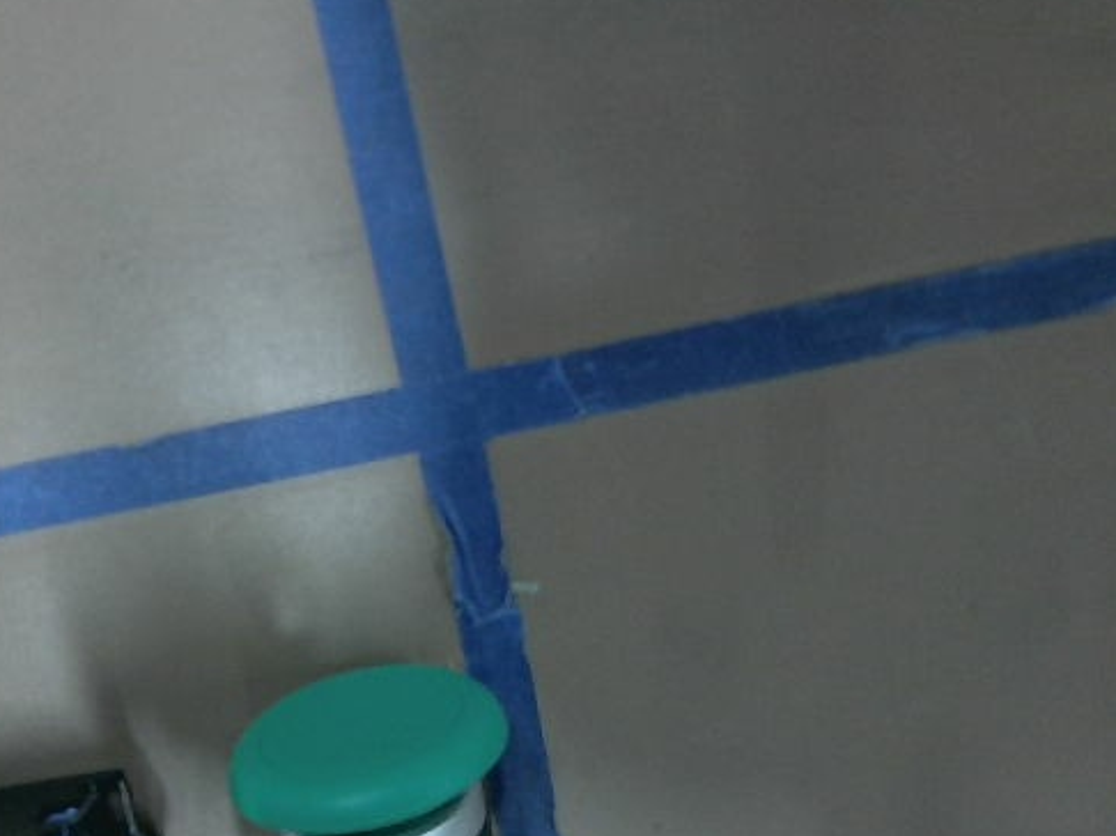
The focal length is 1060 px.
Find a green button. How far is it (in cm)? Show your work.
Position in the image: (361, 752)
Opposite edges: (233, 786), (501, 712)
Size in the image = √((501 − 233)² + (786 − 712)²) = 278 px
Real size ≈ 3.8 cm
Distance from the camera = focal length × real size / size in the image = 1060 × 3.8 / 278 = 14.5 cm
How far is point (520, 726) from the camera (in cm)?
17.0
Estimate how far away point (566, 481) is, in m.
0.16
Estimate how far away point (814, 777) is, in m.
0.17
